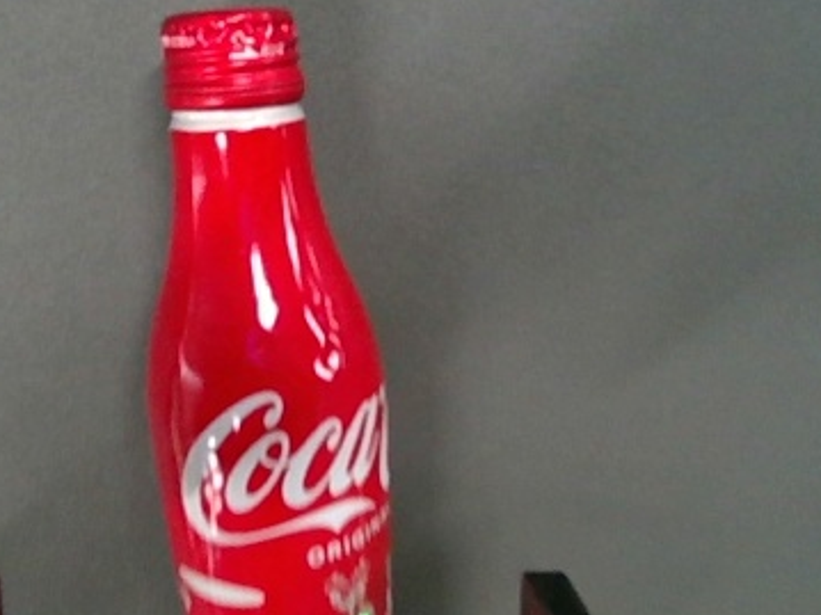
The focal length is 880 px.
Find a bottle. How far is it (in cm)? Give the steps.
Location: (264, 421)
Edges: (152, 431), (387, 416)
Apparent size = √((387 − 152)² + (431 − 416)²) = 235 px
True size ≈ 4.8 cm
Depth = focal length × true size ÷ apparent size = 880 × 4.8 ÷ 235 = 18.0 cm
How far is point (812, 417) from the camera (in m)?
0.239
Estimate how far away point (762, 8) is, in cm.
20.8
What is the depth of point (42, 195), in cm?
19.9
